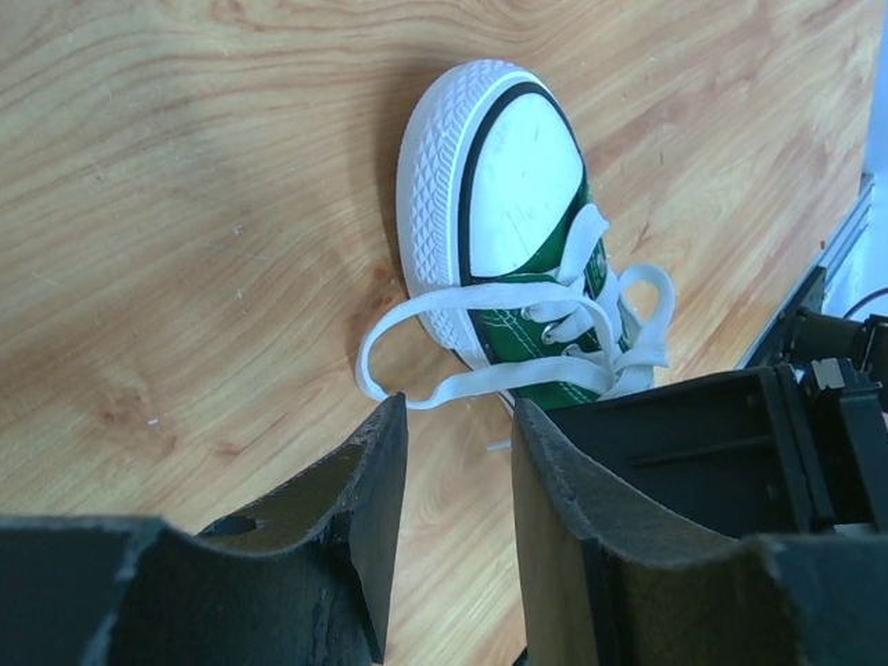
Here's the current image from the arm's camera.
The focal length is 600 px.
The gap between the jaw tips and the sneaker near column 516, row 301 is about 2.7 inches.
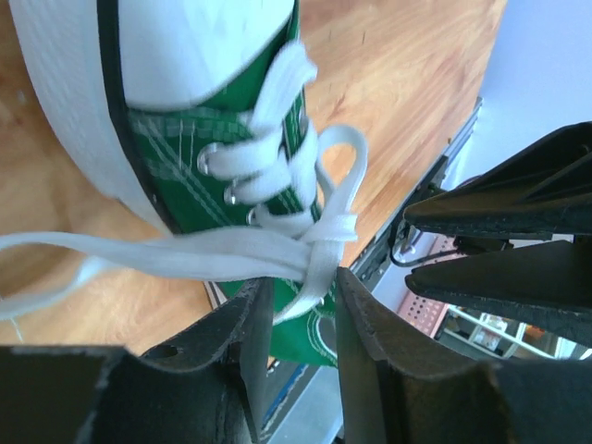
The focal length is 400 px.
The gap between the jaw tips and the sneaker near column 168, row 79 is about 3.3 inches.
